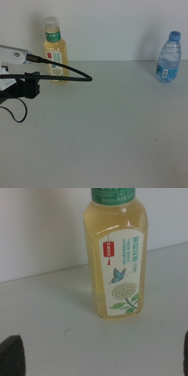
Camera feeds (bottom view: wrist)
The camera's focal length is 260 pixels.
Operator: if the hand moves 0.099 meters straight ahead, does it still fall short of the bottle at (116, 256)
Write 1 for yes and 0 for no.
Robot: 1
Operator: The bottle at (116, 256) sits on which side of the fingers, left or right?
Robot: The lateral correction needed for the bottle at (116, 256) is to the right.
